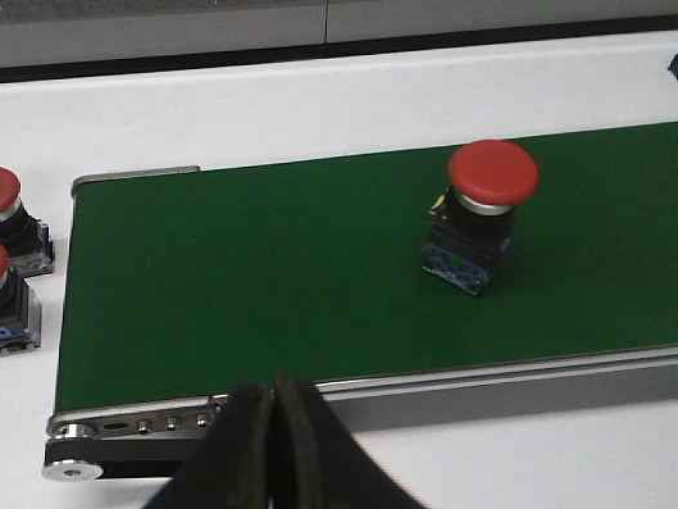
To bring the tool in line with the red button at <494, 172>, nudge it right.
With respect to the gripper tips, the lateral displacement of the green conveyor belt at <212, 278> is three centimetres to the left.
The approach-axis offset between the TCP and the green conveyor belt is twenty-three centimetres.
